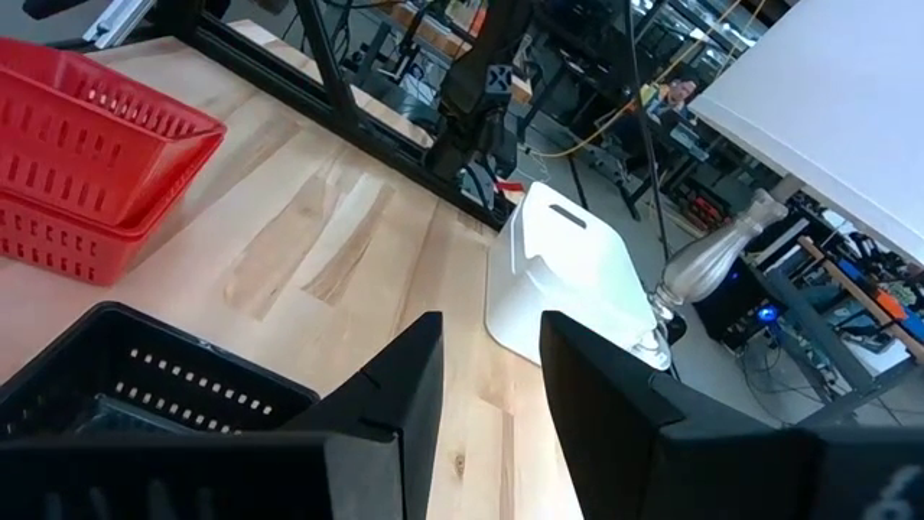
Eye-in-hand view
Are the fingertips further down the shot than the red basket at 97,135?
Yes.

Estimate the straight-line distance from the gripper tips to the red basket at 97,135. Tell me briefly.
Something like 23.4 cm.

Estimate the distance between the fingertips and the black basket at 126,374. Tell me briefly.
It measures 20.9 cm.

